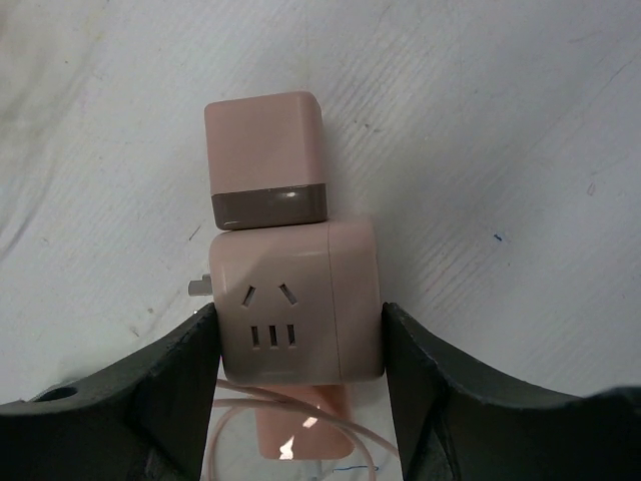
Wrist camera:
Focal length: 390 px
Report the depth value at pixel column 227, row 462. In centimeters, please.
Approximately 20.6 centimeters.
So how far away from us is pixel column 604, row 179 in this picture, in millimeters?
I'd estimate 165 millimeters.
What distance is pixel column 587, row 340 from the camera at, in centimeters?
17.6 centimeters, roughly.
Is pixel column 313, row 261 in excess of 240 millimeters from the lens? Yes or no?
no
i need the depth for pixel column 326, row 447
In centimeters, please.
I'd say 15.7 centimeters.
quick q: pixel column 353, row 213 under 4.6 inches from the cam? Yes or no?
no
